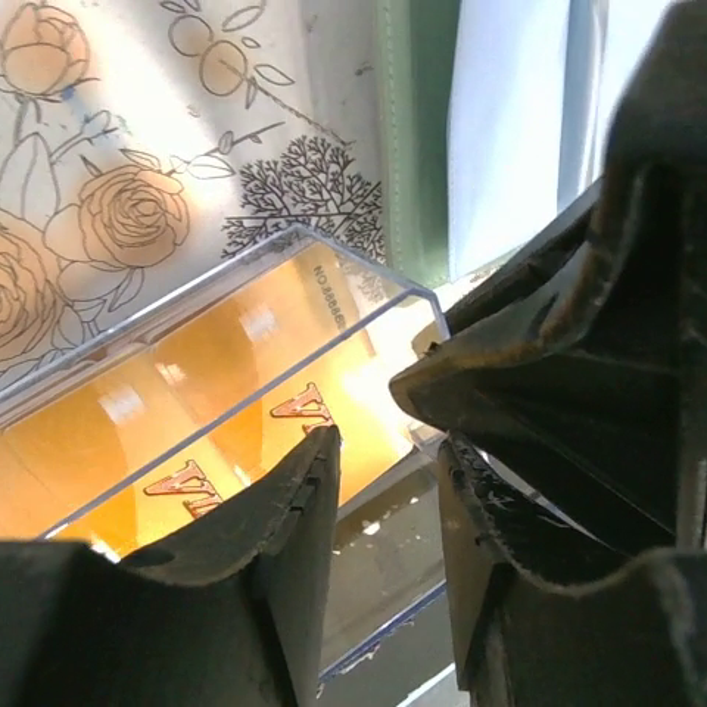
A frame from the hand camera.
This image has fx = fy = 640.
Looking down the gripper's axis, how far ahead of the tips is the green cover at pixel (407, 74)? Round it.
8 cm
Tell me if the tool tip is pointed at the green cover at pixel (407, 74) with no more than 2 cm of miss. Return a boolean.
false
